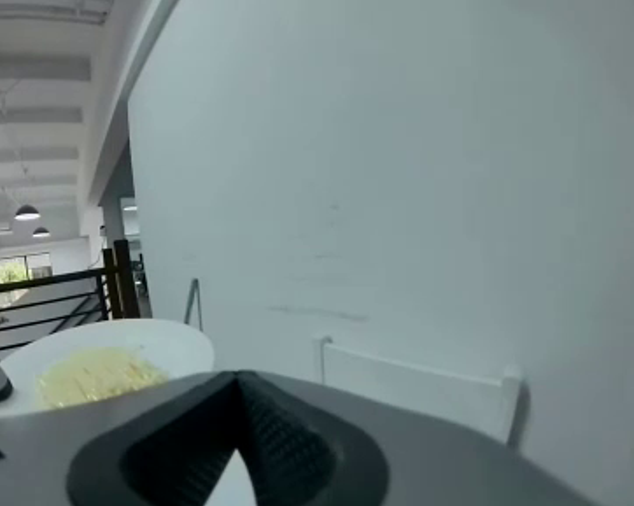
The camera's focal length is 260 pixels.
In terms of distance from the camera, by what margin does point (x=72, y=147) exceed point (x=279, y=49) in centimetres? 278.6 cm
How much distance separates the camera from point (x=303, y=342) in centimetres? 57.4 cm
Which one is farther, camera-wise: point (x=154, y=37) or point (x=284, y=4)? Point (x=154, y=37)
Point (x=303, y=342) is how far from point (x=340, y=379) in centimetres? 12.3 cm
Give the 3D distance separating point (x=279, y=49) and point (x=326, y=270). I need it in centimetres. 47.6 cm
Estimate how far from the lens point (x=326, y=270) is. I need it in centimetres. 51.2 cm
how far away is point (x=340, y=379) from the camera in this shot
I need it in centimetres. 48.3 cm
